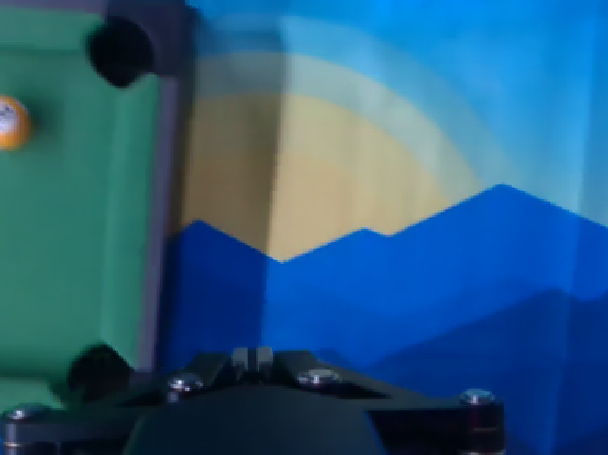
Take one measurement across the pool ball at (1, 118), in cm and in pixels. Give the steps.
True size ≈ 2.6 cm
Endpoints: (1, 96), (1, 149)
Size in the image = 149 - 96 = 53 px
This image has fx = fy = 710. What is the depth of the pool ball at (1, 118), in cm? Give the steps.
Distance = focal length * true size / size in the image = 710 * 2.6 / 53 = 34.8 cm
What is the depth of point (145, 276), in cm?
36.5
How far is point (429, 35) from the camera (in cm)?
42.4
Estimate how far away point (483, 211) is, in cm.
44.6
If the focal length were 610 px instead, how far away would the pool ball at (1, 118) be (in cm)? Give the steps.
Distance = focal length * true size / size in the image = 610 * 2.6 / 53 = 29.9 cm
